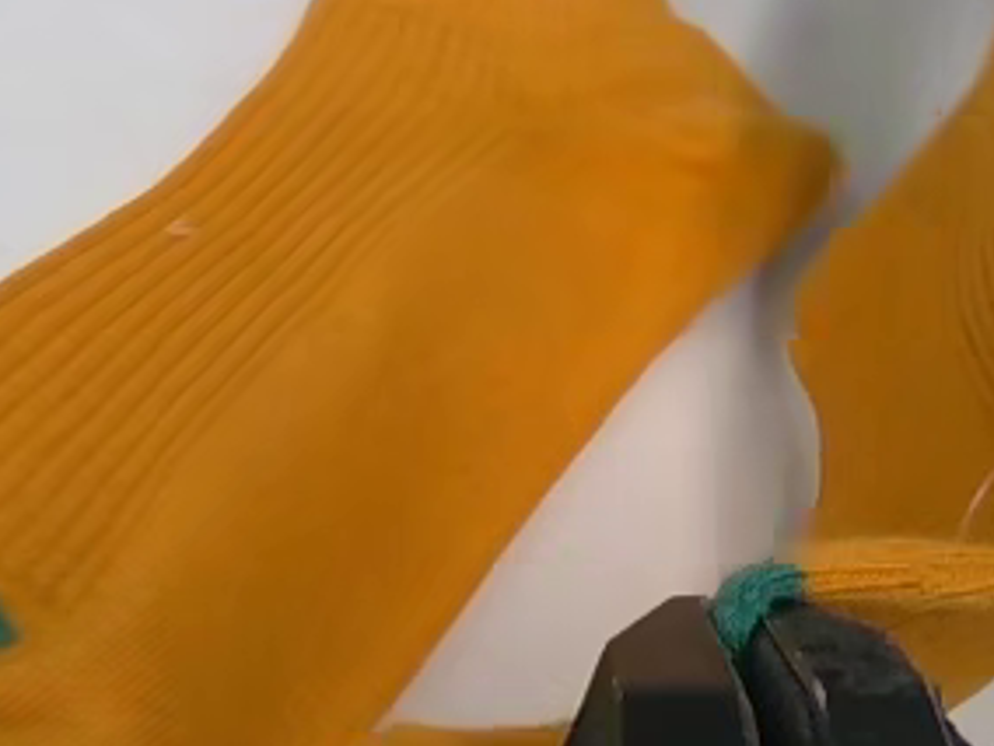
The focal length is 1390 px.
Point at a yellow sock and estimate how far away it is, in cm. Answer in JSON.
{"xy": [50, 628], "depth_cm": 15.7}
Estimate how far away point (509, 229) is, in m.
0.22
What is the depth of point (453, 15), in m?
0.24
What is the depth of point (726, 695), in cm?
7.6
